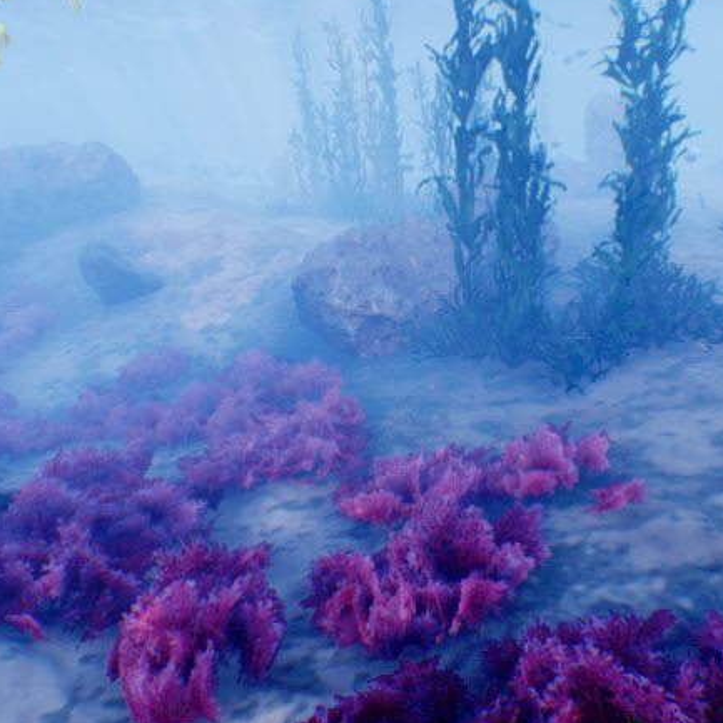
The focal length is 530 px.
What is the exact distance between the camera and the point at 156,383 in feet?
43.0

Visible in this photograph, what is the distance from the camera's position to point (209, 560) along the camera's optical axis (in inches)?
153

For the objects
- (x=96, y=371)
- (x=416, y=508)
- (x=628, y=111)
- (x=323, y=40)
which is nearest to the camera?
(x=416, y=508)

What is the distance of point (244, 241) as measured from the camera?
58.0 ft

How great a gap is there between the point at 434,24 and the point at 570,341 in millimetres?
44180

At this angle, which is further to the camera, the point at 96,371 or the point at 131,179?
the point at 131,179

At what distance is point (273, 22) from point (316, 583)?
47120mm

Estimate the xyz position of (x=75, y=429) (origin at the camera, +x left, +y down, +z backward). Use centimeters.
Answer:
(515, 121, -1056)

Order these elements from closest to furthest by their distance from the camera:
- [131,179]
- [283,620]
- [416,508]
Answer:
[283,620], [416,508], [131,179]

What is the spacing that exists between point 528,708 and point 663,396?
17.8 feet

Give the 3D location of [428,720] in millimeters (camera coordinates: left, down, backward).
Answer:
(-332, 1687, -2614)

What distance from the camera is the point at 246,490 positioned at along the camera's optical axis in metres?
6.88

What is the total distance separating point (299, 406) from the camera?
820 cm

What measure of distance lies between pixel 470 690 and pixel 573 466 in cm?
276

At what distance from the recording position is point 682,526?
417 cm

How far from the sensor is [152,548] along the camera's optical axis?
5.28 meters

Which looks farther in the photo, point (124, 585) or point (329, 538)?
point (329, 538)

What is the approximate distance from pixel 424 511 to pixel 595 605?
6.30ft

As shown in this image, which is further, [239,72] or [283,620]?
[239,72]

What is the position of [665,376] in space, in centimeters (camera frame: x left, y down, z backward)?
(-435, 21, -720)

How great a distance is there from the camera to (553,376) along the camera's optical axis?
8.25 metres

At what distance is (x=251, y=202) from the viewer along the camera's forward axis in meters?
30.3

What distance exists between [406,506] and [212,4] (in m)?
41.2
